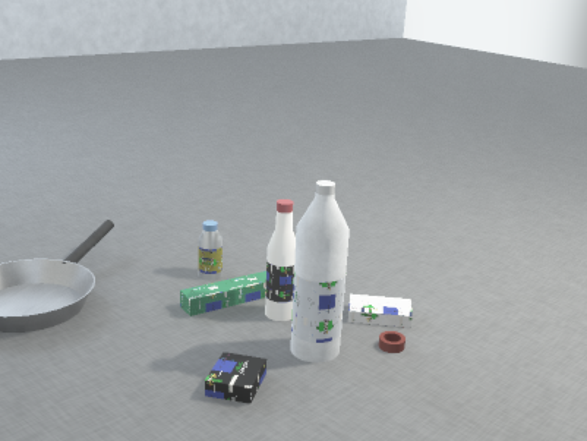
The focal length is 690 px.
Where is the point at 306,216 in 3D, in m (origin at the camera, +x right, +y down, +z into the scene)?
(0.022, -0.007, 1.123)

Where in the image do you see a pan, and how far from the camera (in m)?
[30,290], 1.386 m

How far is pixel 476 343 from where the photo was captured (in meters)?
1.264

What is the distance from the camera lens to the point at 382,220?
1854 mm

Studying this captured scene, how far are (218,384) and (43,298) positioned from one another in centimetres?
47.6

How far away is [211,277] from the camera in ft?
4.813

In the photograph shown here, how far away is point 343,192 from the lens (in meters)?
2.058

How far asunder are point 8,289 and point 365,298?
27.46 inches

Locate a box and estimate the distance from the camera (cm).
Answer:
(223, 293), 134.5 cm

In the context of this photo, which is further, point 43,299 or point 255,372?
point 43,299

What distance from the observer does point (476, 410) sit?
106.7cm

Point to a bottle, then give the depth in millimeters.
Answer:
(319,279), 1127 millimeters

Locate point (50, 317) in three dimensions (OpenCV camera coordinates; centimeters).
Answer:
(-42.5, 17.1, 124.3)

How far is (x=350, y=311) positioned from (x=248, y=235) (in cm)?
47.8

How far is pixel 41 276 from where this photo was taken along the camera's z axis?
1.421 m

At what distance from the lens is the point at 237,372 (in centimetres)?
109.5

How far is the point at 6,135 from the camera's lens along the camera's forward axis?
8.016ft

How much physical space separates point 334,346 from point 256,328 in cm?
17.1

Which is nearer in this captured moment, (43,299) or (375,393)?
(375,393)
